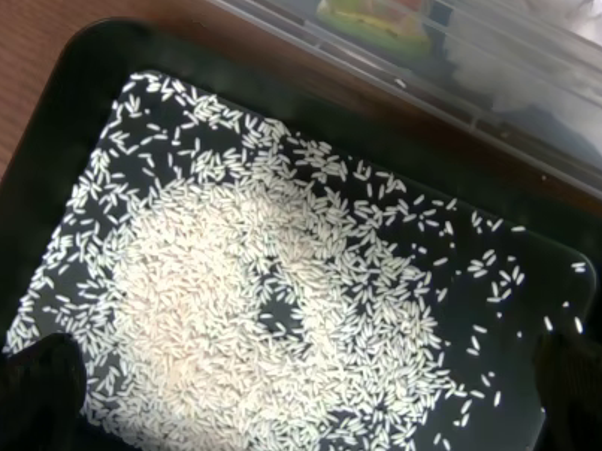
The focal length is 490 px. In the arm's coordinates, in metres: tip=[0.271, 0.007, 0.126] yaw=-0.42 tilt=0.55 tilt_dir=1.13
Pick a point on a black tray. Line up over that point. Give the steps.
Black tray: at (117, 50)
Spot straight below the gripper: (297, 283)
Gap right in the picture ≈ -0.083 m
Gap up in the picture ≈ 0.105 m
Picture right, in the arm's axes = (cos(yaw), sin(yaw)) = (cos(-0.42), sin(-0.42)) = (0.913, -0.408)
Picture up, in the arm's axes = (-sin(yaw), cos(yaw)) = (0.408, 0.913)
Move = gap right · picture right + gap up · picture up = -0.083 · (0.913, -0.408) + 0.105 · (0.408, 0.913) = (-0.033, 0.130) m
Target = tip + move = (0.271, 0.007) + (-0.033, 0.130) = (0.238, 0.137) m
Distance to move = √((-0.033)² + 0.130²) = 0.134 m
Lined up before moving (within 0.02 m)? 0.134 ≥ 0.02, so no
